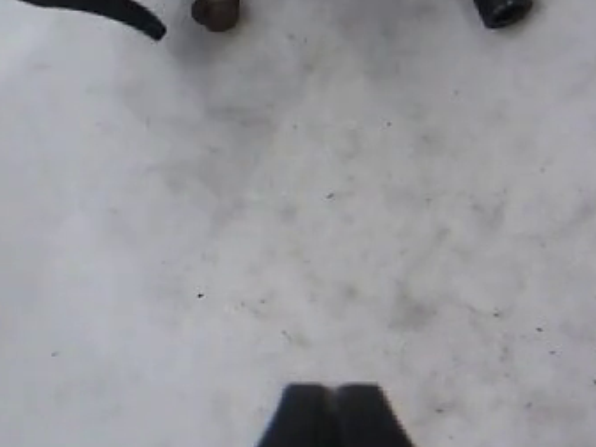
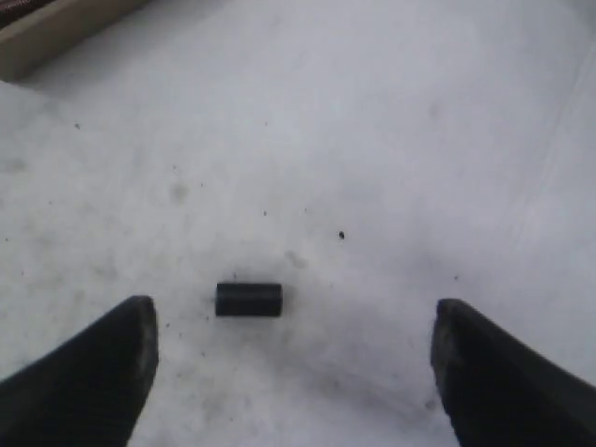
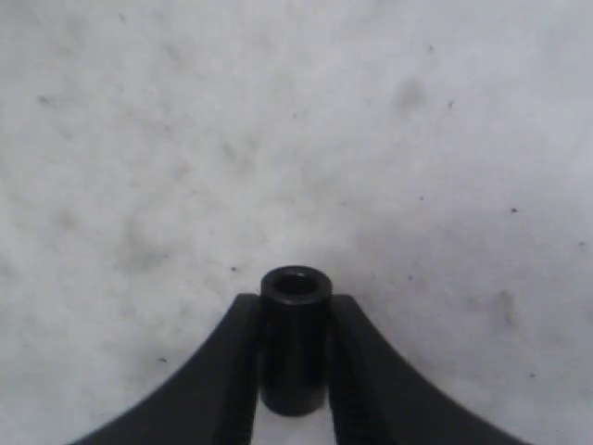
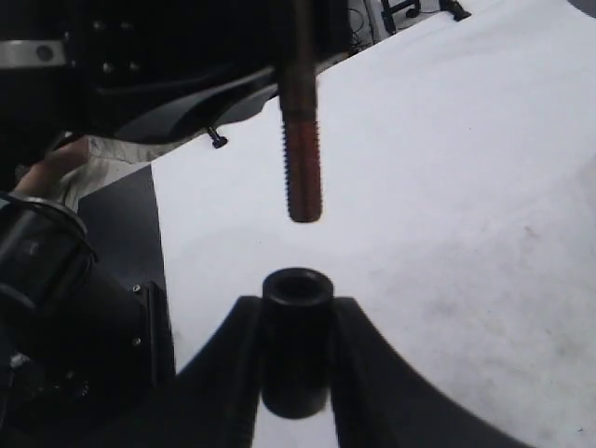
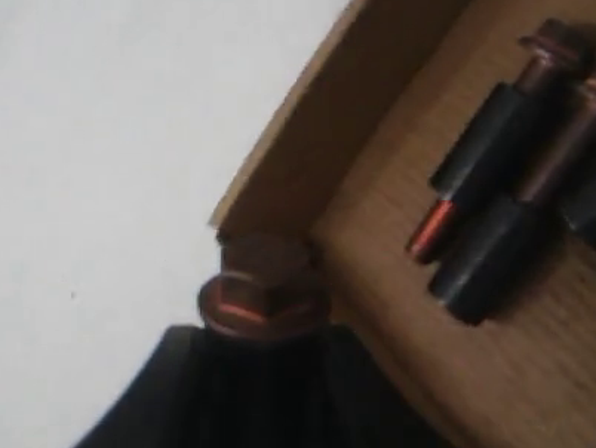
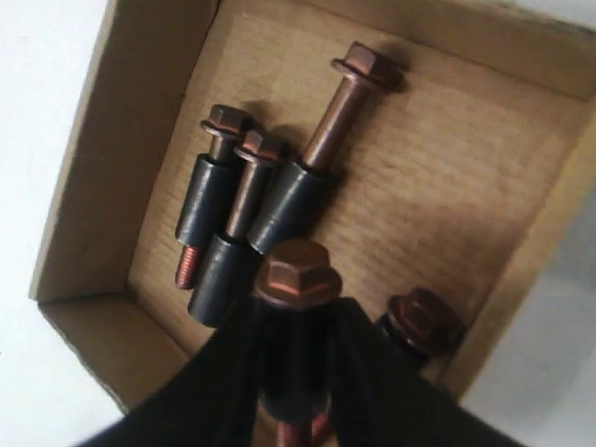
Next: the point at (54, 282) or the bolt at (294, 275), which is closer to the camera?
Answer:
the bolt at (294, 275)
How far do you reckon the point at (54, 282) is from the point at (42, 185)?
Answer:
0.093 metres
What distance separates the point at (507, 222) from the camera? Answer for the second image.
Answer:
0.267 metres
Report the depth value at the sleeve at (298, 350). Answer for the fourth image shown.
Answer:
0.106 metres
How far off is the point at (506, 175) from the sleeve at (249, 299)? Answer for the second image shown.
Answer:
0.164 metres
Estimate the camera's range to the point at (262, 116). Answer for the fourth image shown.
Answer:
0.683 metres
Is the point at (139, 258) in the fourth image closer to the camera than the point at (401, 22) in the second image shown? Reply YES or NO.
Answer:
NO
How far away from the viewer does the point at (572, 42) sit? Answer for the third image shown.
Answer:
0.164 metres
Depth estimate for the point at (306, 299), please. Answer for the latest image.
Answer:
0.105 metres
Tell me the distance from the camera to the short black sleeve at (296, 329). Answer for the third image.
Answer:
0.105 metres
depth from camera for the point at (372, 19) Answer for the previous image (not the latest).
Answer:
0.202 metres
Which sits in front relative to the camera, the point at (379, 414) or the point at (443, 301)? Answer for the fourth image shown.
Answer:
the point at (379, 414)
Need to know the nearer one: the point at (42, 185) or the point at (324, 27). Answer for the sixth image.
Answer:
the point at (324, 27)
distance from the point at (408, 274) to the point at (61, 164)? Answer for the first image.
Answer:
0.171 metres
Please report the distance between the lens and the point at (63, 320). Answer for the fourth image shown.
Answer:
0.391 metres
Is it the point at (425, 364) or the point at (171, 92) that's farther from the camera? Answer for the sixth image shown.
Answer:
the point at (171, 92)
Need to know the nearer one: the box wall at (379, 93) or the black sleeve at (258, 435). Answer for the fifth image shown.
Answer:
the black sleeve
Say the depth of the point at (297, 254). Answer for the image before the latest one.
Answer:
0.114 metres
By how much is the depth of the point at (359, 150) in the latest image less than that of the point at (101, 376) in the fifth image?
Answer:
0.158 metres
